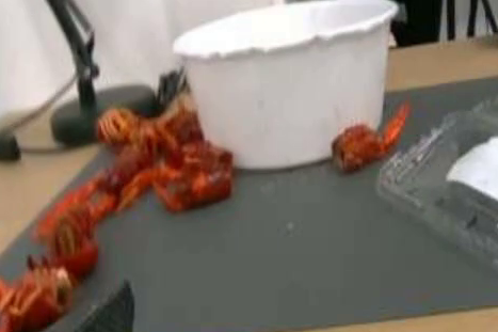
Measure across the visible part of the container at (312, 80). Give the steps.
Real span ≈ 17.8 cm
Edges: (196, 100), (385, 69)
Span in pixels = √((385 - 196)² + (100 - 69)²) = 192 px
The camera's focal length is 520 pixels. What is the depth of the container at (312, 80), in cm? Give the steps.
Depth = focal length · real span / span in pixels = 520 · 17.8 / 192 = 48.2 cm
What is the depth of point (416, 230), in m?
0.36
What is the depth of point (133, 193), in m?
0.48
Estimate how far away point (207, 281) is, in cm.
35.3
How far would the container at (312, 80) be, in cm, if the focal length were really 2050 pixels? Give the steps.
Depth = focal length · real span / span in pixels = 2050 · 17.8 / 192 = 190.1 cm
